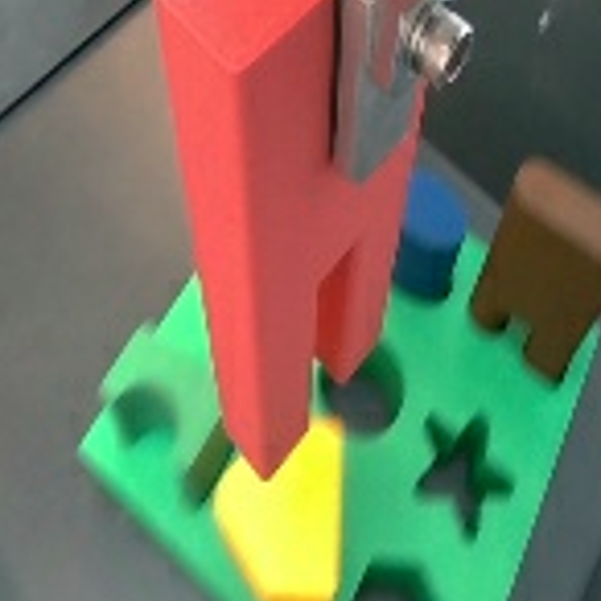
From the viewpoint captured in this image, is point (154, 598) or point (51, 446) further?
point (51, 446)

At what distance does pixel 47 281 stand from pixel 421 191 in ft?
0.90

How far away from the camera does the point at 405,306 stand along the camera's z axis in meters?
0.41

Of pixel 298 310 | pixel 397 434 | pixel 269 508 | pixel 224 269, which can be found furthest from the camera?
pixel 397 434

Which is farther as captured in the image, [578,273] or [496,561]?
[496,561]

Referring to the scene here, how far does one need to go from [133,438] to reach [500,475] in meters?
0.21

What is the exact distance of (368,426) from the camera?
1.424ft

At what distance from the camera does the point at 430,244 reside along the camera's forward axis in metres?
0.37

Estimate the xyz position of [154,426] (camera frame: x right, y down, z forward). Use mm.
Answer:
(-85, 54, 378)

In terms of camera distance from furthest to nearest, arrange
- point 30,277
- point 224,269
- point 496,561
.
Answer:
point 30,277
point 496,561
point 224,269

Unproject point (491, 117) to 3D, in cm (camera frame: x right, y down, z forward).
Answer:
(14.5, -10.4, 48.1)

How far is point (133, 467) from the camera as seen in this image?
0.37m

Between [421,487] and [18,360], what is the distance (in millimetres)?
280

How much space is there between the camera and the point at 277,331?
0.18m

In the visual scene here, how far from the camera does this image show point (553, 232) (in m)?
0.32

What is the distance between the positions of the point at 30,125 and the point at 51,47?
57 millimetres

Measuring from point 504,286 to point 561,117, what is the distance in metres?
0.13

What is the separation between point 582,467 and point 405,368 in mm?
135

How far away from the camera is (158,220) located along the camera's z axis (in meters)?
0.49

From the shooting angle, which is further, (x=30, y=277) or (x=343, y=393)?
(x=30, y=277)

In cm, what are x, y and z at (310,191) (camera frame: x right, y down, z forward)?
(0.2, -2.0, 15.2)

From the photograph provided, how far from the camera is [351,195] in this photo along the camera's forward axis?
0.17 m

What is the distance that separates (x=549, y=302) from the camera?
0.36 meters
